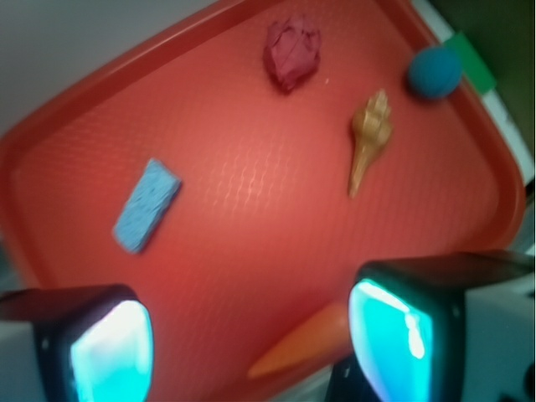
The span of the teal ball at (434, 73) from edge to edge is 0.039 meters.
